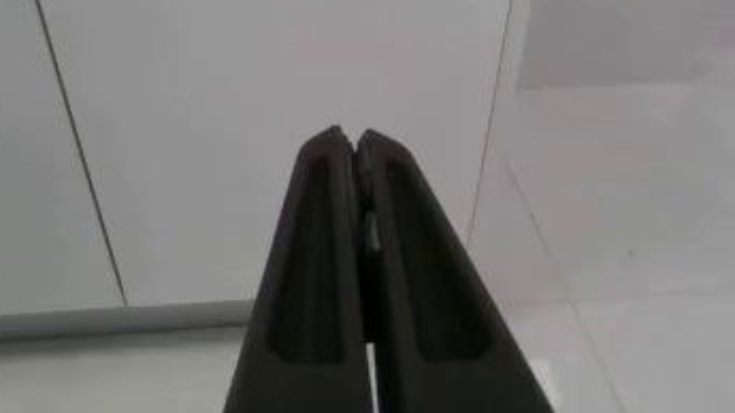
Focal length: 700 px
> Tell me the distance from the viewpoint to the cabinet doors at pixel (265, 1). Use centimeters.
55.5 centimeters or so.
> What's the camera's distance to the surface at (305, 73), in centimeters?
Estimated at 60.6 centimeters.
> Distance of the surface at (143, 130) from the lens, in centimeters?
About 62.3 centimeters from the camera.
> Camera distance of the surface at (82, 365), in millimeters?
About 833 millimeters from the camera.
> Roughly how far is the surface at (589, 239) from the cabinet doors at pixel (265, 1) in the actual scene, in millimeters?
Looks like 622 millimeters.
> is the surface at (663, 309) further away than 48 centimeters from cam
Yes
